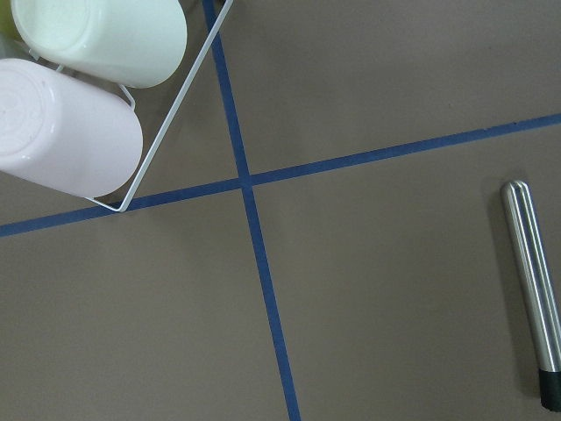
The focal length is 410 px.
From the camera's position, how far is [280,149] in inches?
14.74

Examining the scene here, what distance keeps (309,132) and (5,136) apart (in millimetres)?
243

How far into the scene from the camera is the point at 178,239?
36.4 centimetres

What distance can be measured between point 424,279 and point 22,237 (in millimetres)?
361

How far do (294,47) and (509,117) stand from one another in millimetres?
217

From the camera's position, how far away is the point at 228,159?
1.215ft

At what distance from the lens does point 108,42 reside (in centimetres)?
22.2

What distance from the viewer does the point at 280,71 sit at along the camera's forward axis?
1.239ft

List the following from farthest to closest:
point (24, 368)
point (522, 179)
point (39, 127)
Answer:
point (522, 179)
point (24, 368)
point (39, 127)

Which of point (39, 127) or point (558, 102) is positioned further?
point (558, 102)

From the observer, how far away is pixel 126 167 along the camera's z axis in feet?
0.879

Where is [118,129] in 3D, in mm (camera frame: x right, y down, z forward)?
(-100, -51, 251)

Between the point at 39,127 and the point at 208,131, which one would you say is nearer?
the point at 39,127

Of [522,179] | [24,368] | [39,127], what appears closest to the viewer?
[39,127]

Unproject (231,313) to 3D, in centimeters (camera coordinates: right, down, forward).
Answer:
(-4.4, 9.0, 36.4)

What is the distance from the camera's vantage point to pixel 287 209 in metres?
0.372

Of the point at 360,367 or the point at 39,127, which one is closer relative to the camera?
the point at 39,127

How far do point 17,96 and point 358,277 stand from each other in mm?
290

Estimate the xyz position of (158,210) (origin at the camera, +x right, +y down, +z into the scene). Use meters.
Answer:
(-0.109, -0.003, 0.364)

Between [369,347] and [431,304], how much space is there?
0.230 feet

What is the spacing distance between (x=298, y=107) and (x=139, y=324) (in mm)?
241

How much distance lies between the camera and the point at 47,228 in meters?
0.356

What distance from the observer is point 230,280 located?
0.366 meters
